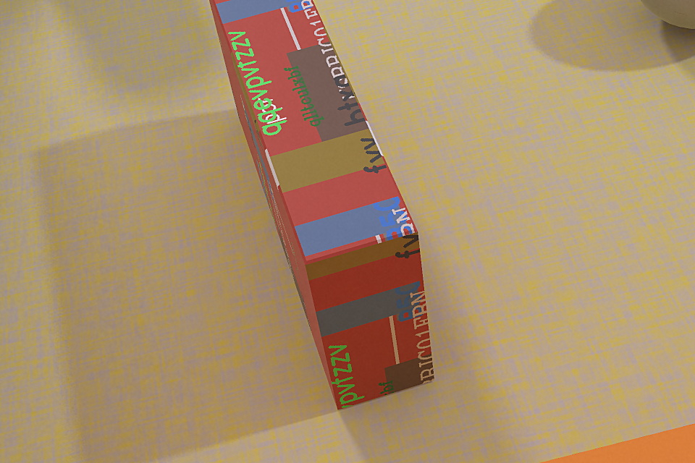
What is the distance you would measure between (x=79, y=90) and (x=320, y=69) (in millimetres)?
186

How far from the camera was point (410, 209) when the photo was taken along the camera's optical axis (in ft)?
1.62

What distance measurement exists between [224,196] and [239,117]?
1.83 inches

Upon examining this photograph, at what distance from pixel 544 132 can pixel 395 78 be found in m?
0.08

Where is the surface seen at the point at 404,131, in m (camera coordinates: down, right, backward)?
(-0.045, 0.025, -0.525)

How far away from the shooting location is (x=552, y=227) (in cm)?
47.7

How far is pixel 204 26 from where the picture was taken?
0.59m

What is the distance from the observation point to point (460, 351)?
441 millimetres

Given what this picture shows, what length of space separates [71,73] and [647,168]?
28.2 cm

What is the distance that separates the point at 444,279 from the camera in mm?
465

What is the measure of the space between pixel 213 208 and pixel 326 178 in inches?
4.95

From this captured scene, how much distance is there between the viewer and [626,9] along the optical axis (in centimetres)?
56.3

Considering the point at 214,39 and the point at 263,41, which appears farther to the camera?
the point at 214,39

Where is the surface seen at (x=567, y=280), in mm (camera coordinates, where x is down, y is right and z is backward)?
(19, 86, -457)

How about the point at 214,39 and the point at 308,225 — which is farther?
the point at 214,39

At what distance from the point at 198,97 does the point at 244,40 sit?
11.5cm

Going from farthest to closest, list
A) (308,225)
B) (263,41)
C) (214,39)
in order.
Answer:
(214,39) → (263,41) → (308,225)

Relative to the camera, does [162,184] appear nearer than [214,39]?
Yes

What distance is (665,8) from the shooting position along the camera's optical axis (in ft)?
1.71

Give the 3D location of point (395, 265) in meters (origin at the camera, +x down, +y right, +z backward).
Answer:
(0.011, 0.016, -0.381)

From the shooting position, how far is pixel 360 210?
14.97 inches

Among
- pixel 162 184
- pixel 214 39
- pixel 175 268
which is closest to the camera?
pixel 175 268

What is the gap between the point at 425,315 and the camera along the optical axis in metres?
0.40
